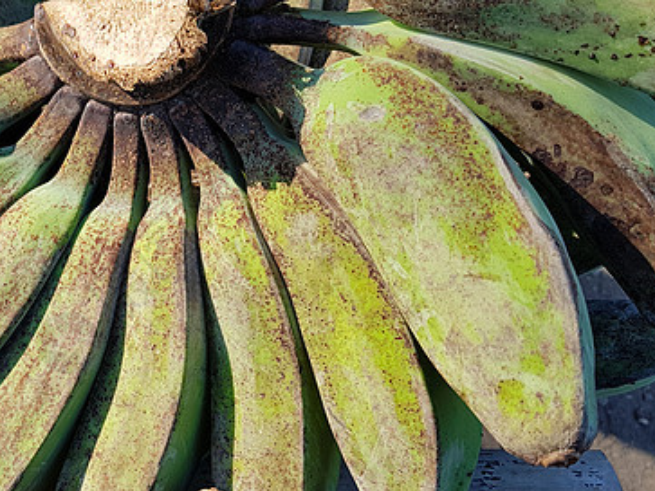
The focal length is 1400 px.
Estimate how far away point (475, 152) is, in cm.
44.5
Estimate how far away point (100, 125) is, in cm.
51.0
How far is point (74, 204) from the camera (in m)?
0.507
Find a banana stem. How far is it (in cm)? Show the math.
Location: (266, 76)
Edges: (219, 55), (302, 96)
Size in pixels = √((302 - 219)² + (96 - 55)²) = 93 px
True size ≈ 3.3 cm
Distance = focal length × true size / size in pixels = 1400 × 3.3 / 93 = 49.7 cm
